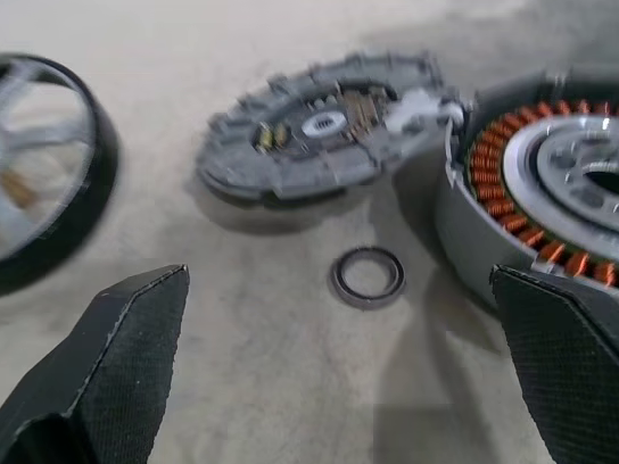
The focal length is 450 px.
Give me the depth of pixel (29, 315). Give it in m. -> 0.132 m.
I want to know how far pixel (281, 164) is from pixel (486, 130). Give it in m. -> 0.068 m.
Need the farther of pixel (391, 83) and pixel (486, 130) from the camera. -> Pixel (391, 83).
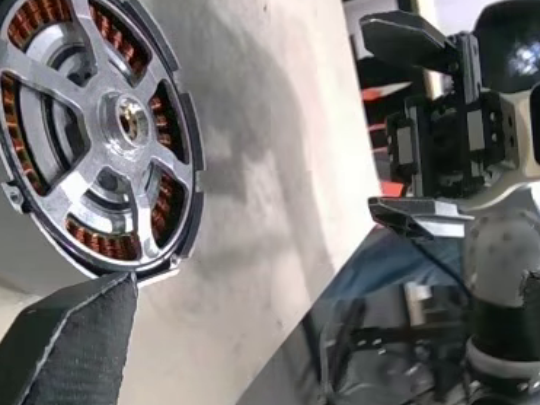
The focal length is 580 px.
Give me the depth of pixel (127, 48). Give it in m. -> 0.185 m.
I want to know how far pixel (127, 48) is from pixel (156, 156). Give it in m. -> 0.036 m.
Need the farther of pixel (223, 190) and pixel (291, 207) from the camera. -> Pixel (291, 207).
